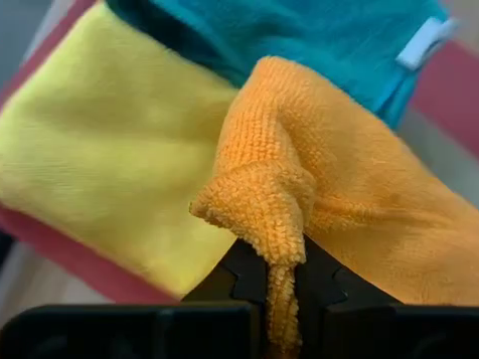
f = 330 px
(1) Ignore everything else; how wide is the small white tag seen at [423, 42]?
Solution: around 1.3 centimetres
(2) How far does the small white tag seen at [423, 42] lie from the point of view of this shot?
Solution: around 15.5 centimetres
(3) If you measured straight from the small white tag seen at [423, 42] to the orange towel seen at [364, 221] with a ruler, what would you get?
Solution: around 9.5 centimetres
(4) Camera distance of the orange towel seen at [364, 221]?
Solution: around 12.8 centimetres
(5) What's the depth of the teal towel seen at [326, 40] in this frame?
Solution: around 16.0 centimetres
